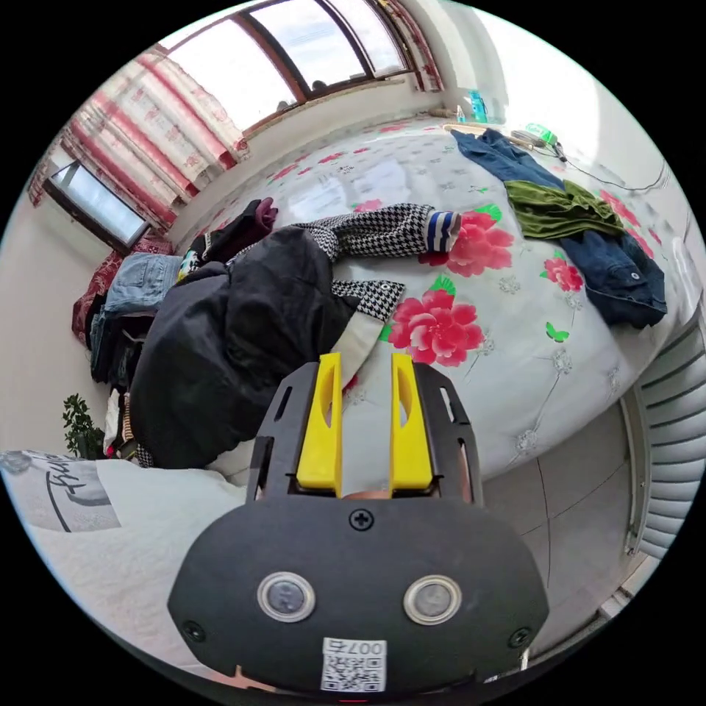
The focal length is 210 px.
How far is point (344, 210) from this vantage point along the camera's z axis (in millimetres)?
575

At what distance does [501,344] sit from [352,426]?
0.269 meters

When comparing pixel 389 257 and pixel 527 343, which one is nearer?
pixel 527 343

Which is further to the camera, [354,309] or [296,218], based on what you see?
[296,218]

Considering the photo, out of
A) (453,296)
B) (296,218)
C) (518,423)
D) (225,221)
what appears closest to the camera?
(518,423)

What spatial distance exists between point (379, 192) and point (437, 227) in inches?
15.71

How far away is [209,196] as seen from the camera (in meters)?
1.338

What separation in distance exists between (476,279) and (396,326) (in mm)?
178

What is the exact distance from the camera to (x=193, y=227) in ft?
5.035

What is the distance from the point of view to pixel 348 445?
1.010 feet

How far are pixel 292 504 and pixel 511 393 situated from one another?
314mm

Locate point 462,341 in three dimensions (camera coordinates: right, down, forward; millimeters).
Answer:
(170, -29, 302)

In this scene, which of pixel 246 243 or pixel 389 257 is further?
pixel 246 243

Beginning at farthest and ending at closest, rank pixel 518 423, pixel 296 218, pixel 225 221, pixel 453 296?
pixel 225 221 → pixel 296 218 → pixel 453 296 → pixel 518 423

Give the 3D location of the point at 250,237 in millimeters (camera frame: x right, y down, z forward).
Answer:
(-424, -493, 691)

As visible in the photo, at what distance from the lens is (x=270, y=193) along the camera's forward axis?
1.004 metres

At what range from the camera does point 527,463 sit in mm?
212

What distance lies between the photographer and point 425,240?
347 millimetres

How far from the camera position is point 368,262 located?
437mm

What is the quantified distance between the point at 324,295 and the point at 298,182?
3.570ft

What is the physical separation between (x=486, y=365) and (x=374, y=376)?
17.7 centimetres

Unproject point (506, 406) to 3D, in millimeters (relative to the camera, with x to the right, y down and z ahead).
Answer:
(215, 66, 245)

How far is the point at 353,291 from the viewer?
36.7 centimetres
